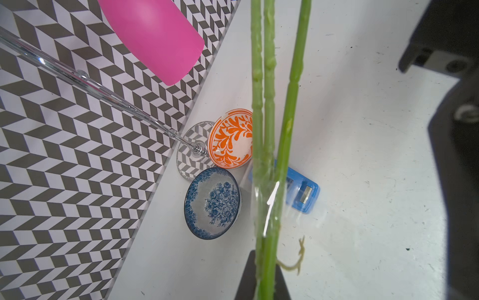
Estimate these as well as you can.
Can you estimate how wide the blue bowl actually is, in centimetres? A rough figure will do.
=> 11 centimetres
Guess how far the blue bowl is from the lens. Use centimetres. A rough figure will do.
=> 34 centimetres
